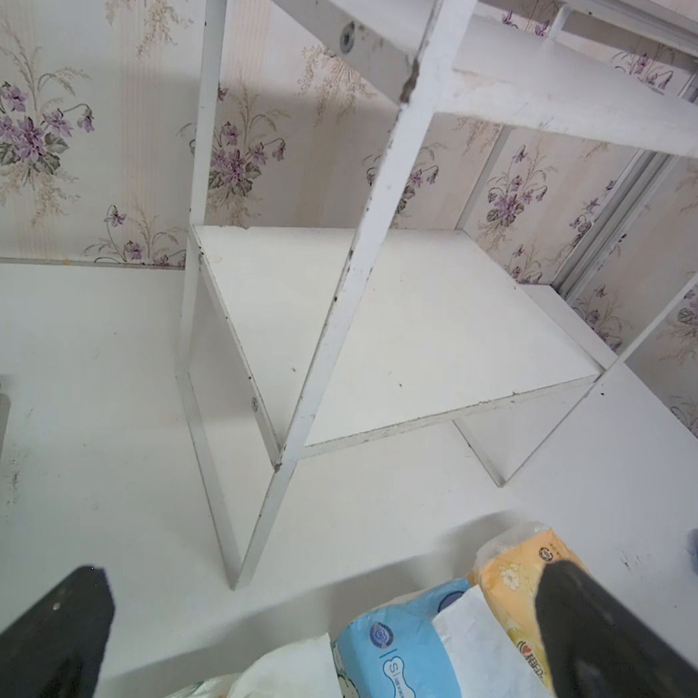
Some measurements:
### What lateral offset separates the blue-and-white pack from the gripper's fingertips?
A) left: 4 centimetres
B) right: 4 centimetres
B

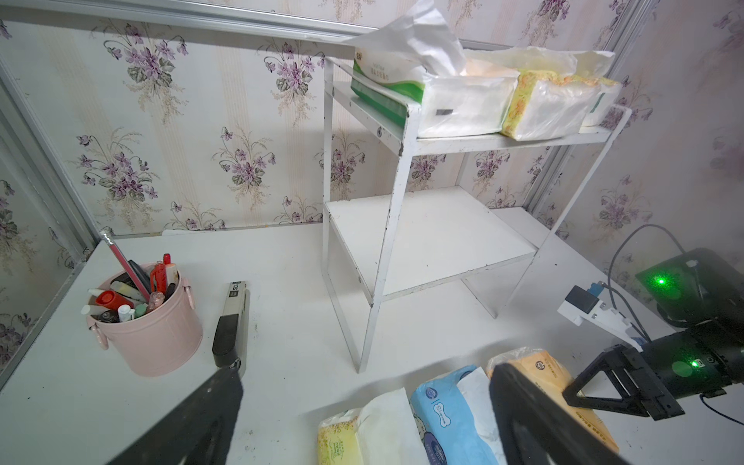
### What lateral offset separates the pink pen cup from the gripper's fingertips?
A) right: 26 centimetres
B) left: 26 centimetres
B

